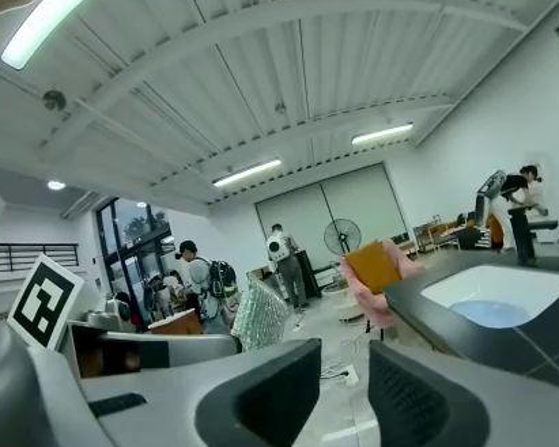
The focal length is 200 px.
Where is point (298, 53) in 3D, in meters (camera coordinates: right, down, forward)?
(0.083, -1.672, 1.754)

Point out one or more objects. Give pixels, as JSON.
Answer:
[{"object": "plate", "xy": [488, 311]}]

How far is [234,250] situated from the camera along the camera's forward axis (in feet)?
16.183

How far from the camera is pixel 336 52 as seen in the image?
5.857 ft

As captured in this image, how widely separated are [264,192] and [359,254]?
3.399m

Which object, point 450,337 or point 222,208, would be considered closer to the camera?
point 450,337

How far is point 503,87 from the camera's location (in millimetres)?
1519

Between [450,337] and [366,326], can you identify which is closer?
[450,337]

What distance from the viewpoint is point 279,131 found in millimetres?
3122

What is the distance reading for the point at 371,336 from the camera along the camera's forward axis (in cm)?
160.4

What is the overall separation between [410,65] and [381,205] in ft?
9.992

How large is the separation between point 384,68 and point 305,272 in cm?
356.9

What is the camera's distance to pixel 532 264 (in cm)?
28.6

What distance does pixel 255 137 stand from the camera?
316.8 centimetres

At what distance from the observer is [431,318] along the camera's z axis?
0.372 meters

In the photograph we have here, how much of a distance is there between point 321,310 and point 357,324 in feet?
3.345

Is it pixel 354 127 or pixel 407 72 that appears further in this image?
pixel 354 127

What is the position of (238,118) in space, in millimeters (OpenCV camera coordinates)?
(-569, -1339, 2617)
